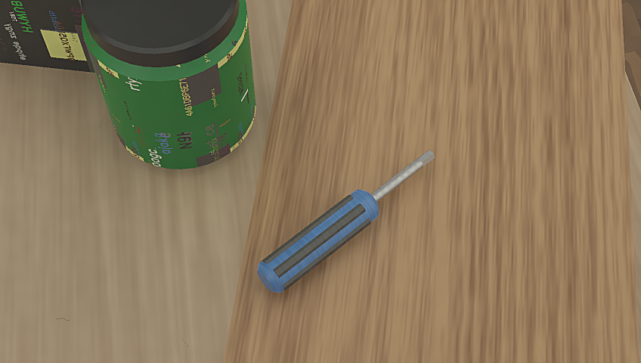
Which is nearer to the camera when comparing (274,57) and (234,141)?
(234,141)

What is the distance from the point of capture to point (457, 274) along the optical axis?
52.2 cm

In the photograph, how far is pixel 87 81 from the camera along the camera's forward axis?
59.2cm

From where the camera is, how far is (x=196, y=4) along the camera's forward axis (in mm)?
477

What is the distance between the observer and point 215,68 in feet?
1.59

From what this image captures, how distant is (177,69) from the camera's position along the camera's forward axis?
0.47 meters

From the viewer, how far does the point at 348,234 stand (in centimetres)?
51.8

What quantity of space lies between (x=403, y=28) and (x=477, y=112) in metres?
0.08

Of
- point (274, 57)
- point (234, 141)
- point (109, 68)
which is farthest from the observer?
point (274, 57)

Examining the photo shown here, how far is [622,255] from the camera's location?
52.8 centimetres

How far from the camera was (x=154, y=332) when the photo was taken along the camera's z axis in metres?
0.50

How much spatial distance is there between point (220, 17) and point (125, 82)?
2.42 inches

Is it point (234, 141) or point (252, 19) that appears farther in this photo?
point (252, 19)

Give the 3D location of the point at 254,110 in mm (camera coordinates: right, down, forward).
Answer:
(-41, -44, 566)

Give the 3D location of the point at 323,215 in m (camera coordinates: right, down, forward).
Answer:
(0.002, 0.019, 0.518)

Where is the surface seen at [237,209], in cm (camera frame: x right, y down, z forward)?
(-4.9, 1.6, 54.4)

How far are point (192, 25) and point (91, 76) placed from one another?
0.492 ft

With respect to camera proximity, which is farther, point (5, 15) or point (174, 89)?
point (5, 15)

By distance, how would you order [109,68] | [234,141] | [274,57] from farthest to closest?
[274,57]
[234,141]
[109,68]

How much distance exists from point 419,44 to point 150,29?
207 mm

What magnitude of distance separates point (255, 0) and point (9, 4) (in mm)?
164

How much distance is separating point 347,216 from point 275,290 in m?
0.06

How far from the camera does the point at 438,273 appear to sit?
1.713 ft
